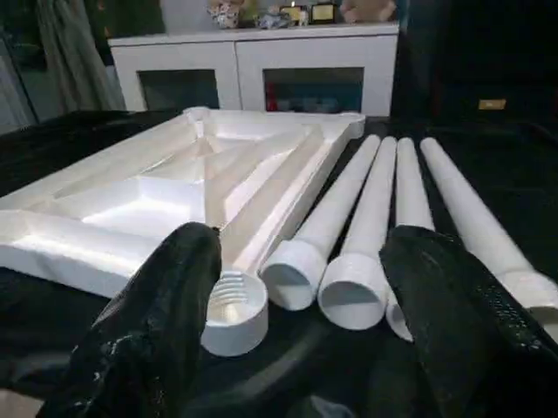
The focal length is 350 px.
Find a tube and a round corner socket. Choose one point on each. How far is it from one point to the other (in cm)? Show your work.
Tube: pixel (486, 239), depth ≈ 29.2 cm
Round corner socket: pixel (291, 273), depth ≈ 29.0 cm
Offset across the image ≈ 16.9 cm
Depth offset = 29.2 - 29.0 = 0.2 cm
Distance = sqrt(offset across the image^2 + depth offset^2) = sqrt(16.9^2 + 0.2^2) = 16.9 cm
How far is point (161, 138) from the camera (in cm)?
63.2
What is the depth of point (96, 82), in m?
1.41
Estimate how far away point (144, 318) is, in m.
0.06
